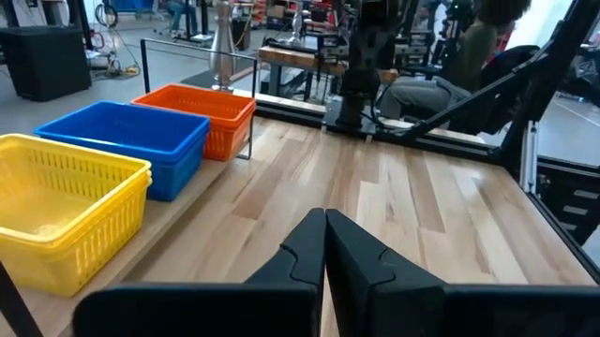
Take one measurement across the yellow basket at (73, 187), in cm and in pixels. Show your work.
Actual size: about 13.1 cm
Opposite edges: (47, 290), (78, 147)
Size in the image = sqrt((78 - 47)^2 + (290 - 147)^2) = 146 px
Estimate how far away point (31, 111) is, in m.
2.512
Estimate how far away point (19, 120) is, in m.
2.348
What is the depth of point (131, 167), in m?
0.287
